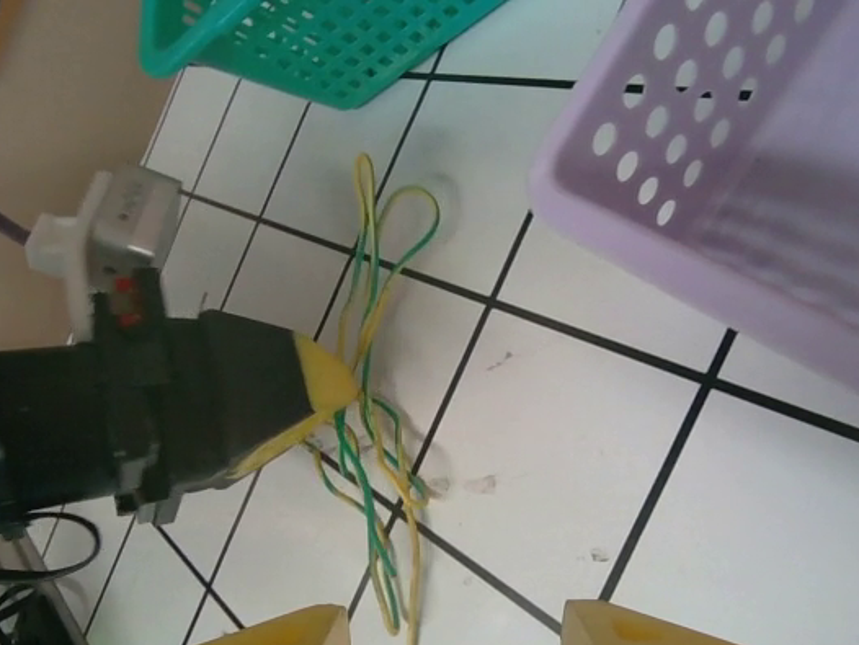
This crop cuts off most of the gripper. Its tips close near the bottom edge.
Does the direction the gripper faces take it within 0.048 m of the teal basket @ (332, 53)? no
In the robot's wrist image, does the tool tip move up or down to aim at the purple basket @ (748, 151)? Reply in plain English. Up, in the camera frame.
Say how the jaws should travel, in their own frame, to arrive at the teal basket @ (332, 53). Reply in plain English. Move 0.056 m to the left, 0.084 m up and 0.284 m forward.
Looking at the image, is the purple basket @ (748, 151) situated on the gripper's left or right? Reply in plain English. Right, no doubt.
